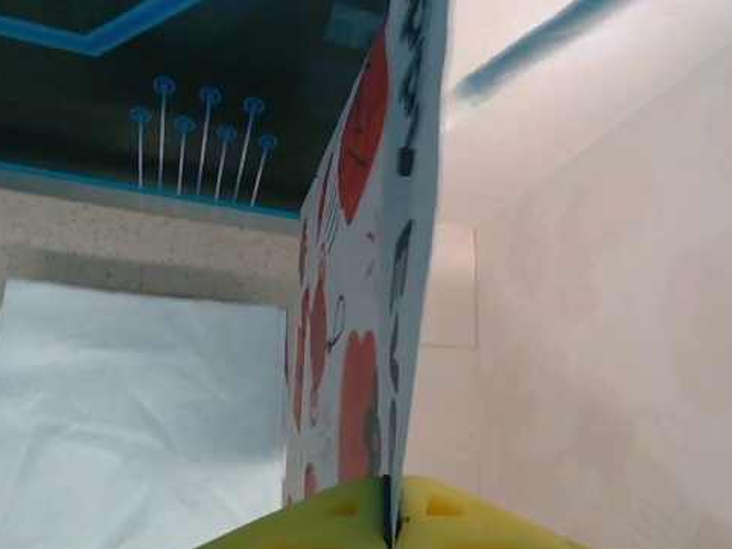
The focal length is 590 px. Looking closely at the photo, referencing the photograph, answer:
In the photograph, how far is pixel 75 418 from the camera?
0.409 meters

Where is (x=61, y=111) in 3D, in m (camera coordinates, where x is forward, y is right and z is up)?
(0.515, -0.260, 0.139)

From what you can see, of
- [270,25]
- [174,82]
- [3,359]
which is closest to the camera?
[3,359]

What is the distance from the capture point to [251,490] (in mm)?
418

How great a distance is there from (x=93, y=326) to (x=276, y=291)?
176mm

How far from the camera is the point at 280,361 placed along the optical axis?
0.475m

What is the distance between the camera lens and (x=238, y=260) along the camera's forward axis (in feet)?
1.898

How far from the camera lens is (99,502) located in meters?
0.386

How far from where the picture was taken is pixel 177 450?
416 millimetres

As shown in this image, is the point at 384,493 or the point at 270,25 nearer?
the point at 384,493

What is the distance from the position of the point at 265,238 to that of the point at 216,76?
169 millimetres

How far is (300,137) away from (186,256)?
15.4 cm

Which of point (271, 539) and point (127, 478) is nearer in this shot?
point (271, 539)

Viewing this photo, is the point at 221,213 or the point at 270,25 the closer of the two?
the point at 270,25

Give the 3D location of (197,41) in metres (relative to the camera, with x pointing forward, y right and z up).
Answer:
(0.462, -0.129, 0.179)

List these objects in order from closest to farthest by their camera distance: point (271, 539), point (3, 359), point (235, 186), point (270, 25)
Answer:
point (271, 539) < point (3, 359) < point (270, 25) < point (235, 186)

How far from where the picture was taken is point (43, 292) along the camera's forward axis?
17.49 inches

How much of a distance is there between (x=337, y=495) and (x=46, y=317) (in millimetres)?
425

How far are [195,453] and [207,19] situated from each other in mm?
317

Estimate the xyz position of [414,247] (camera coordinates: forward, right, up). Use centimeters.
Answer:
(8.5, 0.7, 0.4)

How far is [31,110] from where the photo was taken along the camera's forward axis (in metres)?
0.512

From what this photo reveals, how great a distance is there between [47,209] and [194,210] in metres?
0.129

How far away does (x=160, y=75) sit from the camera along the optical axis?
0.487 meters
